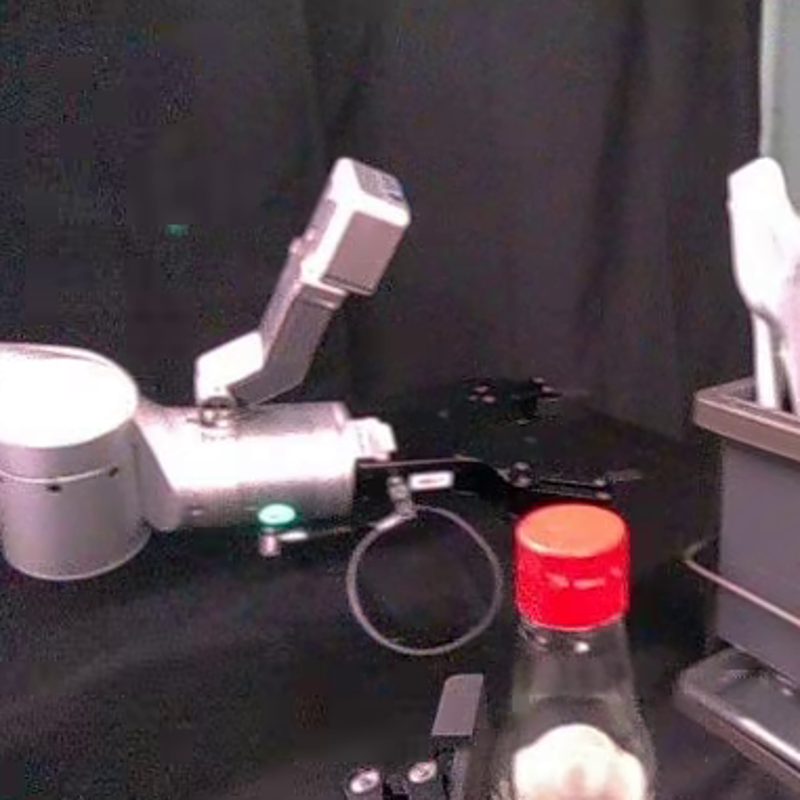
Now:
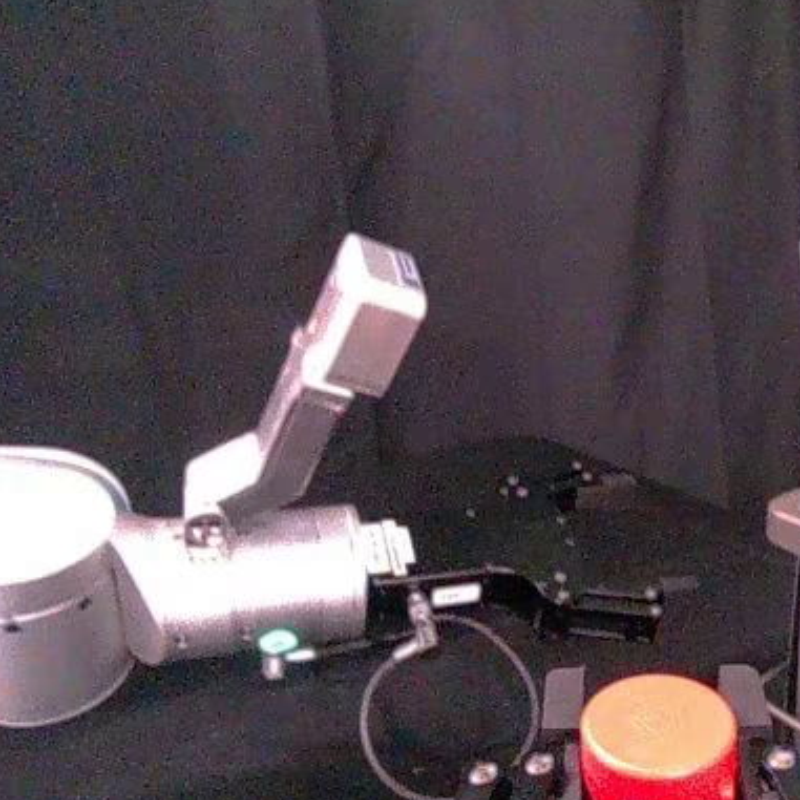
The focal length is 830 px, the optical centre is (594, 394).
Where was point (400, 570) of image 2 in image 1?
[382, 456]
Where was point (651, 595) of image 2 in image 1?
[601, 483]
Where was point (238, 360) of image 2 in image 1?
[222, 298]
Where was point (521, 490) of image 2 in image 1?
[488, 397]
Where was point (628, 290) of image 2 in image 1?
[591, 240]
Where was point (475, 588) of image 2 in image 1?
[447, 475]
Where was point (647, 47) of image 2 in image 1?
[610, 7]
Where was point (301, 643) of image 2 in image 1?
[297, 518]
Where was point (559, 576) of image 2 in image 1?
[520, 465]
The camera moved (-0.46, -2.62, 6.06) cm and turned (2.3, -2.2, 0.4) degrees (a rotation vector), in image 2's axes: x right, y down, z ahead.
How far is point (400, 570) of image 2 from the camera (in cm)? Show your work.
In image 1: (382, 456)
Lens distortion: small
Corrected for the turn = (382, 456) rotated by (-2.3, 2.2, -0.4) degrees = (415, 490)
Disparity in y = 490 - 570 = -80 px
Pixels from centre = 490 - 394 = 96 px
Depth = (focal length * move down - pixels from centre * move ahead) / disparity = (830 * (-2.62) - 96 * 6.06) / (-80) = (-2174.6 - 581.76) / (-80) = -2756.36 / (-80) = 34.5 cm
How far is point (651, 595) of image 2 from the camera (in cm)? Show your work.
In image 1: (601, 483)
Lens distortion: small
Corrected for the turn = (601, 483) rotated by (-2.3, 2.2, -0.4) degrees = (634, 517)
Disparity in y = 517 - 595 = -78 px
Pixels from centre = 517 - 394 = 123 px
Depth = (focal length * move down - pixels from centre * move ahead) / disparity = (830 * (-2.62) - 123 * 6.06) / (-78) = (-2174.6 - 745.38) / (-78) = -2919.98 / (-78) = 37.4 cm
